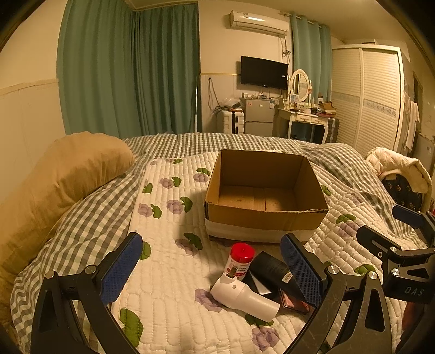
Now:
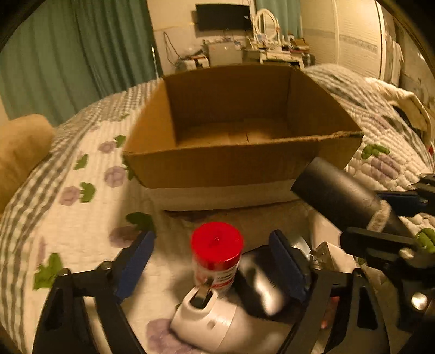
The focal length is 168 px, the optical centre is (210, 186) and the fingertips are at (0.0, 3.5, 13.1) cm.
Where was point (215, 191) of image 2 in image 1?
[243, 229]
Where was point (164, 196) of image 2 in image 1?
[214, 227]
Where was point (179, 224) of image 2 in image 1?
[216, 245]
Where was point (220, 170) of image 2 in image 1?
[248, 220]
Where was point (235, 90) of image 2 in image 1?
[263, 169]
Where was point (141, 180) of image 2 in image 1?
[208, 216]
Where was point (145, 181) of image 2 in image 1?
[210, 217]
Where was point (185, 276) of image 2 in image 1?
[216, 273]
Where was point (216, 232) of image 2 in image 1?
[242, 246]
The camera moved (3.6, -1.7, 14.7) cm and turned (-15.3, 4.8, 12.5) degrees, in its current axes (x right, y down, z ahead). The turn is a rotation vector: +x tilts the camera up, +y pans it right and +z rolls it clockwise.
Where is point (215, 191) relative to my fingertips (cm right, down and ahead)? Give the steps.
Match in image 1: (243, 229)
Lens distortion: too large to triangulate
Depth ≈ 14.9 cm
Right of the camera = (x - centre x) · depth / focal length = (215 - 210) · 14.9 / 168 = 0.4 cm
Down from the camera = (y - centre y) · depth / focal length = (191 - 186) · 14.9 / 168 = 0.4 cm
Offset = (right, down, depth) - fingertips = (0.4, 0.4, 14.9) - (0.0, 3.5, 13.1) = (0.4, -3.1, 1.8) cm
Between the fingers? no
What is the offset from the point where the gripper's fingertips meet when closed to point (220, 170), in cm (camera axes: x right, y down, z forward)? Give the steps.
Match in image 1: (248, 220)
Lens distortion: too large to triangulate
Depth ≈ 12.7 cm
Right of the camera = (x - centre x) · depth / focal length = (220 - 210) · 12.7 / 168 = 0.8 cm
Down from the camera = (y - centre y) · depth / focal length = (170 - 186) · 12.7 / 168 = -1.2 cm
Offset = (right, down, depth) - fingertips = (0.8, -1.2, 12.7) - (0.0, 3.5, 13.1) = (0.8, -4.7, -0.4) cm
Between the fingers? no
